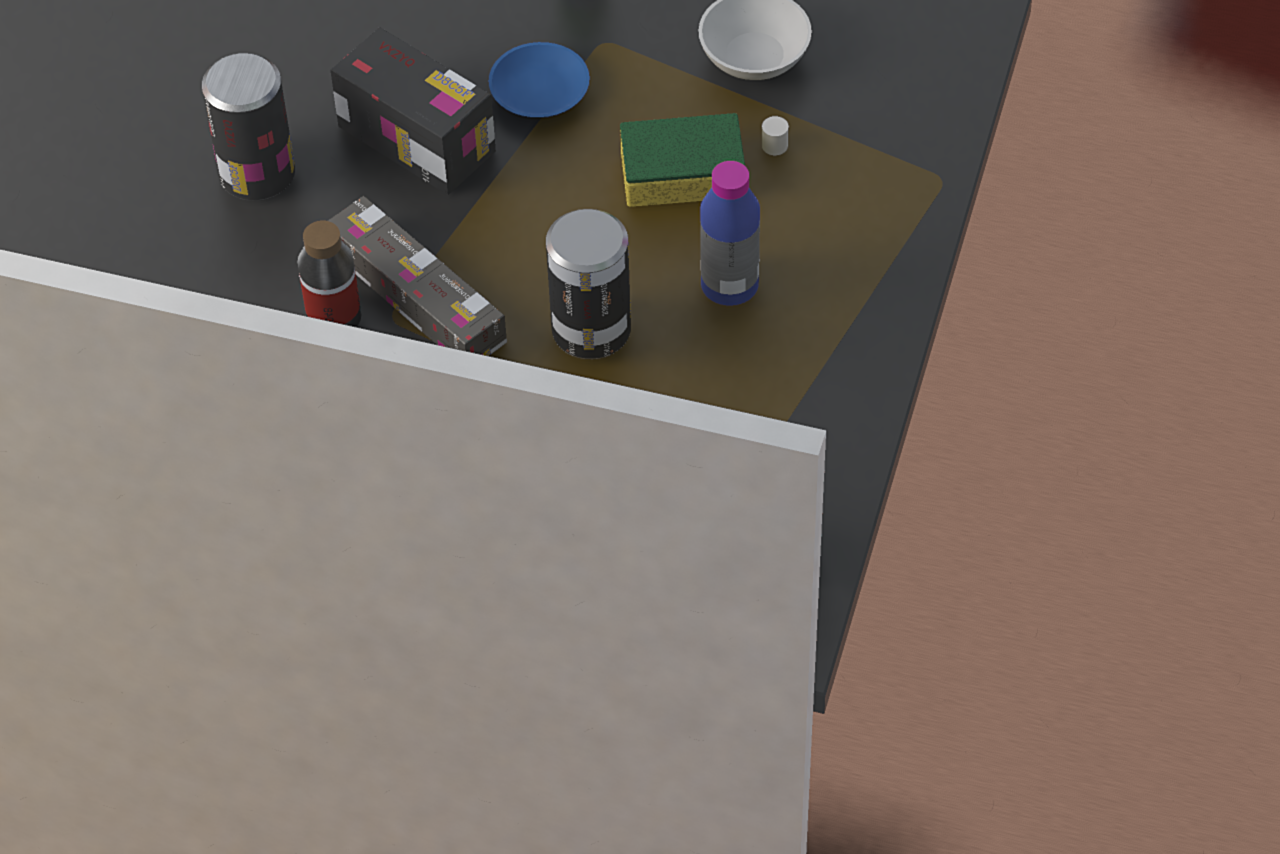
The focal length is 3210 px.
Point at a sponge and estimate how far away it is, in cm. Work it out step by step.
Position in the image: (676, 156)
Edge pixels: (622, 164), (743, 154)
Size in pixels = sqrt((743 - 622)^2 + (164 - 154)^2) = 121 px
Physical size: about 10.4 cm
Depth = focal length * physical size / size in pixels = 3210 * 10.4 / 121 = 275.9 cm
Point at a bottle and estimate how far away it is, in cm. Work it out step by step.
Position in the image: (730, 236)
Edge pixels: (701, 232), (759, 232)
Size in pixels = 759 - 701 = 58 px
Physical size: about 4.7 cm
Depth = focal length * physical size / size in pixels = 3210 * 4.7 / 58 = 260.1 cm
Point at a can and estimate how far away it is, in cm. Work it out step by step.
Position in the image: (589, 283)
Edge pixels: (549, 285), (629, 282)
Size in pixels = sqrt((629 - 549)^2 + (285 - 282)^2) = 80 px
Physical size: about 6.4 cm
Depth = focal length * physical size / size in pixels = 3210 * 6.4 / 80 = 256.8 cm
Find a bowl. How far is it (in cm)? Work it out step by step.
Position in the image: (755, 36)
Edge pixels: (700, 40), (809, 40)
Size in pixels = 809 - 700 = 109 px
Physical size: about 9.6 cm
Depth = focal length * physical size / size in pixels = 3210 * 9.6 / 109 = 282.7 cm
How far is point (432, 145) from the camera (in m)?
2.717
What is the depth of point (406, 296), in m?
2.651
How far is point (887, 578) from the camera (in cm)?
348.6
